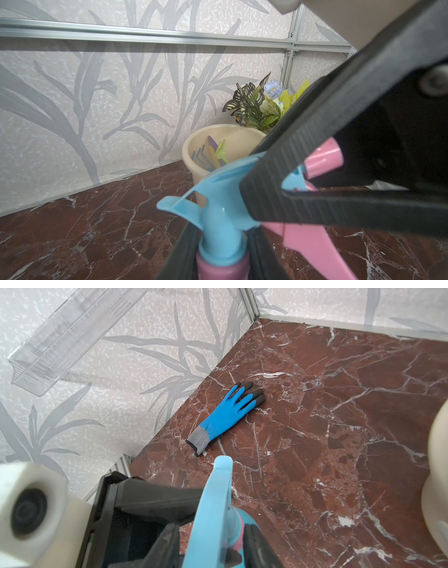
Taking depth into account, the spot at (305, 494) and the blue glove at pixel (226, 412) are 26 centimeters apart.
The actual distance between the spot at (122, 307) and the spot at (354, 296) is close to 60 centimeters.
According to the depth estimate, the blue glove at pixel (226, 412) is 52 centimeters from the camera.
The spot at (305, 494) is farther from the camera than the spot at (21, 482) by 30 centimeters.
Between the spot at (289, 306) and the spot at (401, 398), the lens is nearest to the spot at (401, 398).
